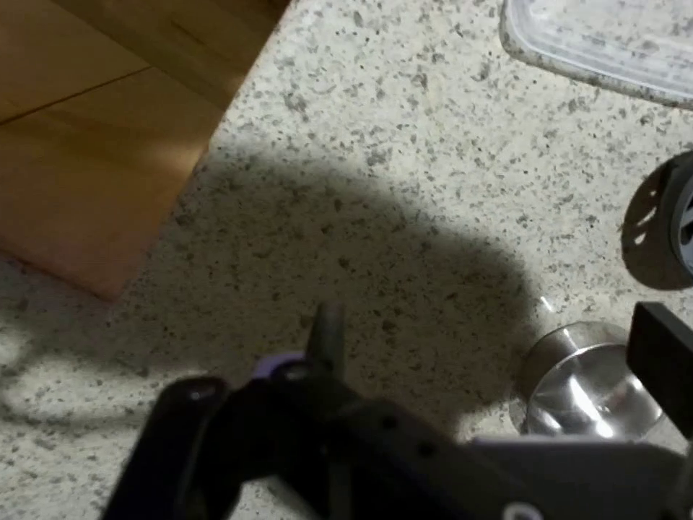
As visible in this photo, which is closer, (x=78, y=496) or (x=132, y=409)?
(x=132, y=409)

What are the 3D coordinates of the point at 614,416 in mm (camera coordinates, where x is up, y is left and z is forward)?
(-125, -214, 407)

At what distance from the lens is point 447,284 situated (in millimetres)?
370

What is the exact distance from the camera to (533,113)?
32.0 centimetres

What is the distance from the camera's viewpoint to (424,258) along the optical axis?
36.0 centimetres

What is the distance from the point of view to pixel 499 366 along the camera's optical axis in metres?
0.40

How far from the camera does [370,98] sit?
0.31 meters

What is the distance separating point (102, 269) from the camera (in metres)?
0.41

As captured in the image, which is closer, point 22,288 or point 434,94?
point 434,94

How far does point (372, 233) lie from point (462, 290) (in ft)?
0.26

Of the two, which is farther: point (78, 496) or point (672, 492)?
point (78, 496)

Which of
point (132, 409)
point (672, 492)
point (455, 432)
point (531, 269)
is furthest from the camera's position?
point (455, 432)

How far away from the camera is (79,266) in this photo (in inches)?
15.82

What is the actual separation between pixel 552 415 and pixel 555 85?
0.26 m

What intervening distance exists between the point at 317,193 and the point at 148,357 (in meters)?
0.17

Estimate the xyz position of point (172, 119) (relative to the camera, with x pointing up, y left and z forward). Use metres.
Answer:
(0.213, 0.262, 0.825)

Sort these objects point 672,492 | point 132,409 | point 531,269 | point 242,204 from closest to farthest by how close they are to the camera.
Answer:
1. point 672,492
2. point 242,204
3. point 531,269
4. point 132,409

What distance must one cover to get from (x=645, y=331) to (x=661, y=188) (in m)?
0.25

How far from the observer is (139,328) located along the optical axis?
1.232 feet

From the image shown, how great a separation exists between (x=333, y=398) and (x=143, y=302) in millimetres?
295

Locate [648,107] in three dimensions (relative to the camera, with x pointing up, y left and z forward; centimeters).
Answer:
(9.6, -19.0, 32.1)

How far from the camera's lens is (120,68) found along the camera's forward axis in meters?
0.91

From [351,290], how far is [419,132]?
0.385ft
